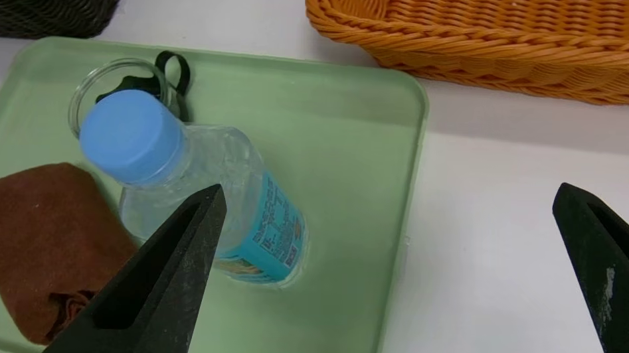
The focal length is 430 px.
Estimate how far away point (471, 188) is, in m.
0.308
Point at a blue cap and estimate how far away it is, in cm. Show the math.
Location: (130, 138)
Edges: (93, 108), (173, 166)
Size in pixels = √((173 − 93)² + (166 − 108)²) = 99 px
Physical size ≈ 3.5 cm
Depth = focal length × physical size ÷ size in pixels = 430 × 3.5 ÷ 99 = 15.2 cm
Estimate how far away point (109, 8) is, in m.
0.407
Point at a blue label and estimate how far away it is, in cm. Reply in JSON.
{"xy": [260, 262], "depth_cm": 23.4}
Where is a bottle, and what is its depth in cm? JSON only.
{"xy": [169, 158], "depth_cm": 15.6}
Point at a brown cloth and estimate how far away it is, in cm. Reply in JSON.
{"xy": [36, 219], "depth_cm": 27.8}
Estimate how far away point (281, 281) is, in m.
0.281
